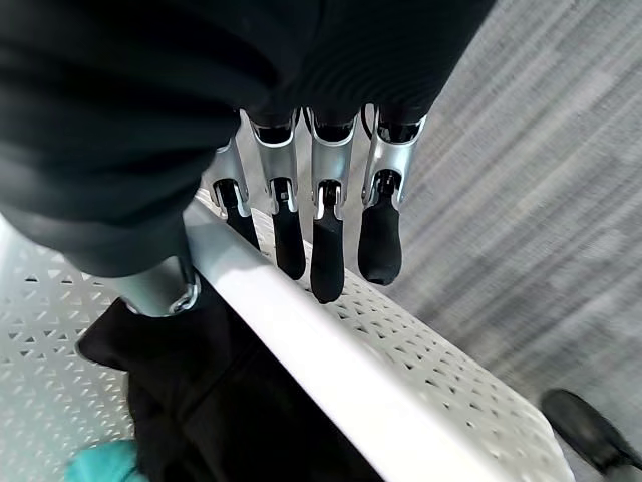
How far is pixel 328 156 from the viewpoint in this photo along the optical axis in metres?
0.125

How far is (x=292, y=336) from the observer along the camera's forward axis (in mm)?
80

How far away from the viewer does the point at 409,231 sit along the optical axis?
66.3 centimetres

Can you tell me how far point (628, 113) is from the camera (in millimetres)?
475

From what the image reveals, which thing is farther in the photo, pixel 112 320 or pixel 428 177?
pixel 428 177

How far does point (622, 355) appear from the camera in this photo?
0.470m

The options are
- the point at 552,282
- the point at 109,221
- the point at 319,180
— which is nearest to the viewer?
the point at 109,221

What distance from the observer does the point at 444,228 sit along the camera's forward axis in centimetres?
62.3

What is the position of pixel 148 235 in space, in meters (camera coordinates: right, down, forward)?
(-0.034, -0.005, 0.070)

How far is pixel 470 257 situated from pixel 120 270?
24.70 inches

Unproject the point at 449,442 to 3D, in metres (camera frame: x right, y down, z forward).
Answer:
(0.030, 0.038, 0.066)

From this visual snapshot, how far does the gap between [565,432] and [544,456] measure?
509 mm

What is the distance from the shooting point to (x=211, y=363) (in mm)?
140

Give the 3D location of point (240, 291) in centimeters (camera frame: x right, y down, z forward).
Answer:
(-1.8, 1.0, 8.9)

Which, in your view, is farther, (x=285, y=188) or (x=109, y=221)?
(x=285, y=188)

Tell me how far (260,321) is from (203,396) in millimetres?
73

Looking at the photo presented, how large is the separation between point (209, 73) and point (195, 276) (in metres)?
0.064

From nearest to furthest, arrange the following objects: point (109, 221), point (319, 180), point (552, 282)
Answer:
point (109, 221) < point (319, 180) < point (552, 282)

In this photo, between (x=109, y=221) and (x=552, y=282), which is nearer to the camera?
(x=109, y=221)

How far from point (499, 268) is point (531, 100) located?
0.972ft

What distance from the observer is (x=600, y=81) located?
496mm

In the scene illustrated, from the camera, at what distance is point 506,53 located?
57.6cm

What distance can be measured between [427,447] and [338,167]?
104 mm
